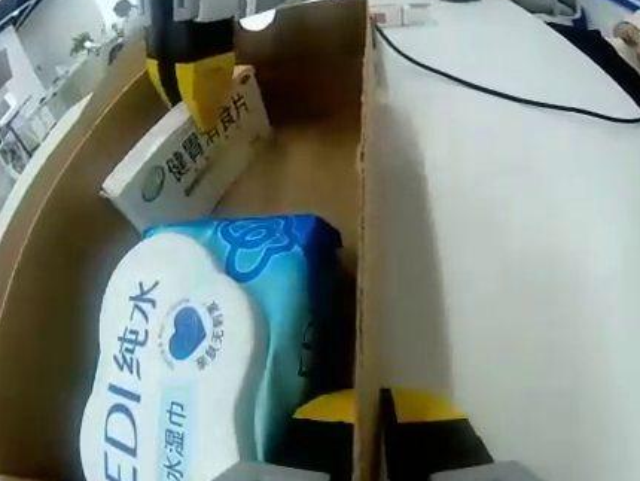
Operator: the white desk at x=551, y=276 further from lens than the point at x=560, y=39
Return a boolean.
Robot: false
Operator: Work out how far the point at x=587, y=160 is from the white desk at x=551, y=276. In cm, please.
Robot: 11.1
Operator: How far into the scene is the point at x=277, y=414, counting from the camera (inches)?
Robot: 3.1
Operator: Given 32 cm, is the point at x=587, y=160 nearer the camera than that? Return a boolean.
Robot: true
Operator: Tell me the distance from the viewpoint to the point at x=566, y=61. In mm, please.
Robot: 238
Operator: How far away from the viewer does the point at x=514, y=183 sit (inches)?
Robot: 6.4
